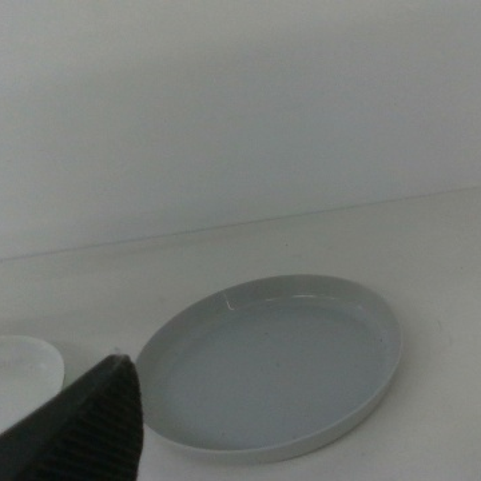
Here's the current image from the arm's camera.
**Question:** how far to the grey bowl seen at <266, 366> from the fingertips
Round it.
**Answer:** 31 centimetres

